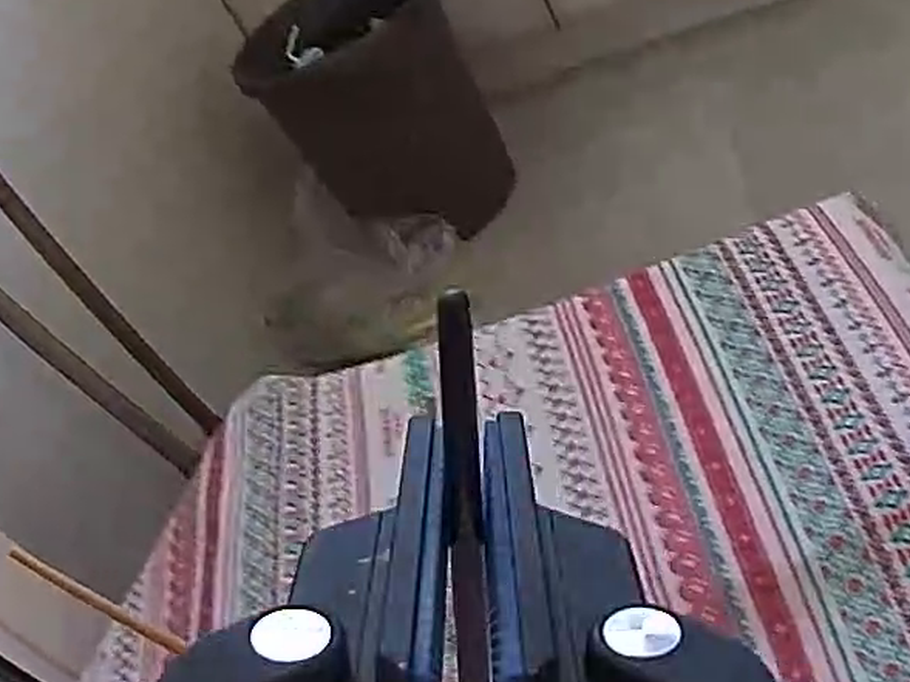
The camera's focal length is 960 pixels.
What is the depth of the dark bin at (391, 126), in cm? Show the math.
Physical size ≈ 20.6 cm
Edges: (296, 147), (471, 77)
Apparent size = √((471 - 296)² + (147 - 77)²) = 188 px
Distance = focal length · physical size / apparent size = 960 · 20.6 / 188 = 105.2 cm
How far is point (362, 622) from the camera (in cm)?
8.3
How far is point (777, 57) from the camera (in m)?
1.115
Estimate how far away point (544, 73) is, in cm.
126.4
